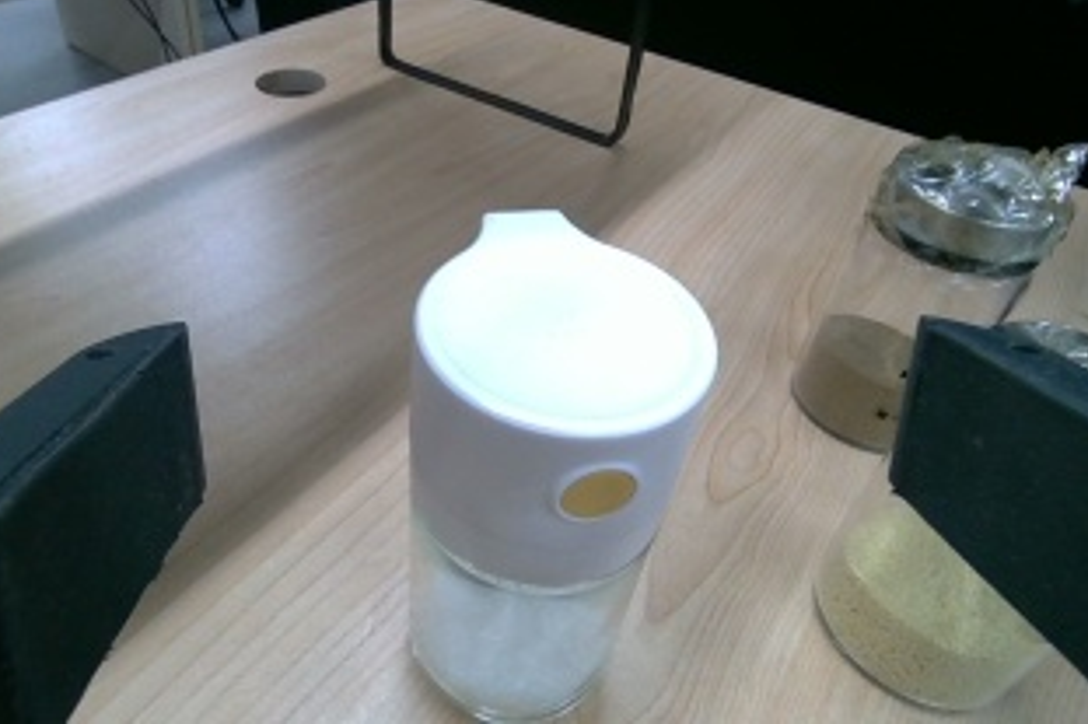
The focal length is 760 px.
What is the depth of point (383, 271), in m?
0.425
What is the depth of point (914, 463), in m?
0.095
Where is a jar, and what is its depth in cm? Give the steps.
Pixel: (564, 348)
Edges: (411, 423), (659, 521)
Apparent span = sqrt((659 - 411)**2 + (521 - 423)**2) = 267 px
True span ~ 6.4 cm
Depth = focal length * true span / apparent span = 760 * 6.4 / 267 = 18.2 cm
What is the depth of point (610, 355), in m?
0.173
